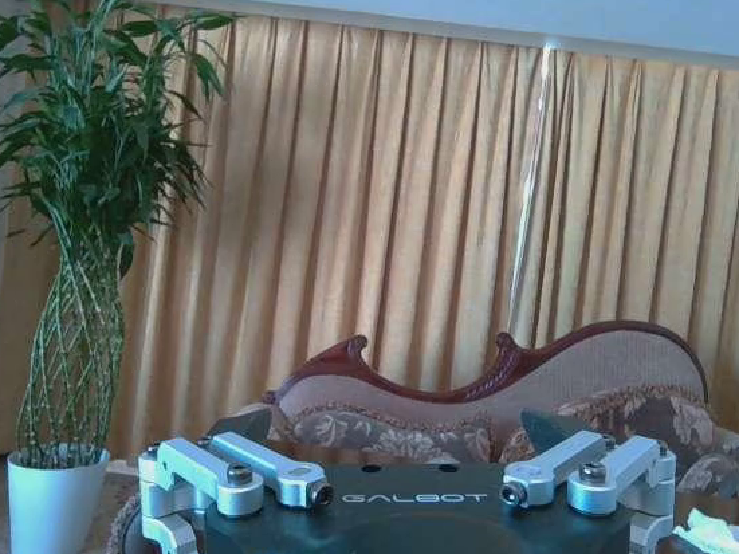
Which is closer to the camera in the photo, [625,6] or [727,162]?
[625,6]

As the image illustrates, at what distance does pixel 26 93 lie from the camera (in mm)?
1727

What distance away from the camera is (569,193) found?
262.6 cm

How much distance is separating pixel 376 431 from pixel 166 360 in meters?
1.323

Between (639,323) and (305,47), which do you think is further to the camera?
(305,47)

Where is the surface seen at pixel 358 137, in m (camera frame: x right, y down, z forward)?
(-0.053, -0.686, 2.629)

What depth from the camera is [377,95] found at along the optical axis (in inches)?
103.96

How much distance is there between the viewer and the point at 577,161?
2631 millimetres

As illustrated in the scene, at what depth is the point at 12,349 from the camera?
2.569 m

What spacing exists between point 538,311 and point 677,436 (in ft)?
3.188

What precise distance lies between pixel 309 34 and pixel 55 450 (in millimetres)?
2150

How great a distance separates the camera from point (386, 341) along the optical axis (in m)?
2.593

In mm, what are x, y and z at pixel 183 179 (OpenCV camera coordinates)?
(-891, -467, 2540)

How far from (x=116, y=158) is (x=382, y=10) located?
130.9cm

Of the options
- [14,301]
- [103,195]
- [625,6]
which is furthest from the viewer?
[14,301]

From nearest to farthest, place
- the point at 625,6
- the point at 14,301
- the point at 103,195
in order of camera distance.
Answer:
the point at 103,195
the point at 625,6
the point at 14,301

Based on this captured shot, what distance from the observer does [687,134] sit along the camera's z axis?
8.649 ft

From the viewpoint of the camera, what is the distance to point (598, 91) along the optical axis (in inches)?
104.23

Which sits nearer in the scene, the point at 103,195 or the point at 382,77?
the point at 103,195

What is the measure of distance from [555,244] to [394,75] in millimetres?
1152

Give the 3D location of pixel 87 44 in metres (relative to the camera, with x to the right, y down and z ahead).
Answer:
(-1.009, -0.831, 1.910)

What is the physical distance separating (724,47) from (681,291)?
1109 mm

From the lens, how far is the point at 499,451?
1.809 m
